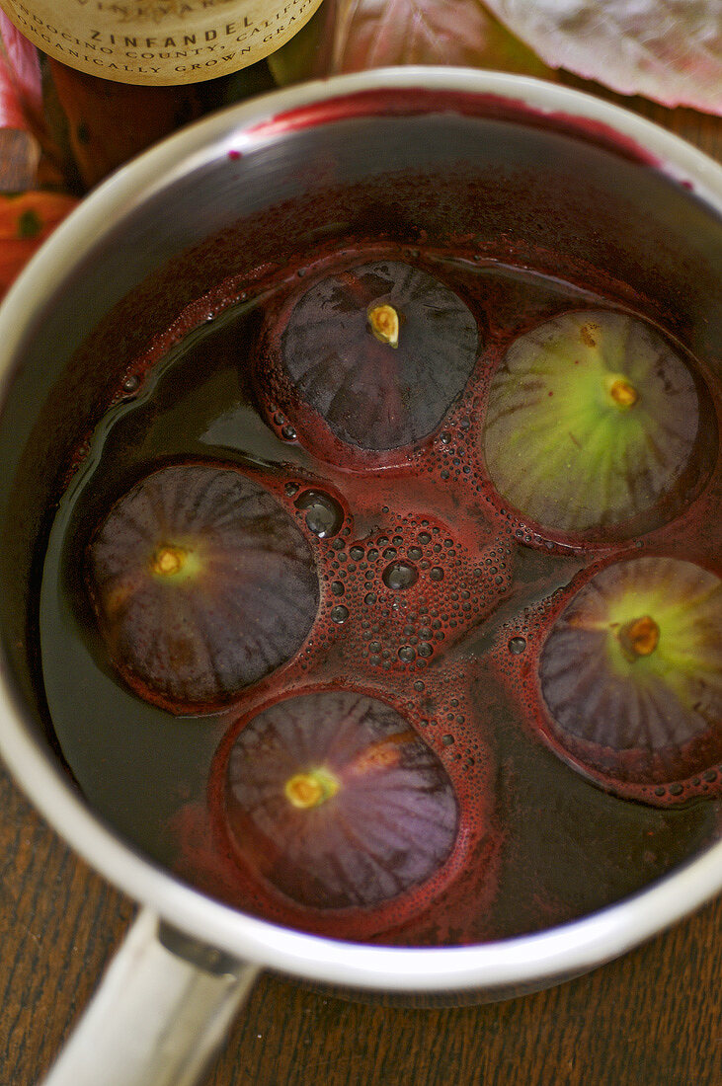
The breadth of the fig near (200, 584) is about 46 mm.
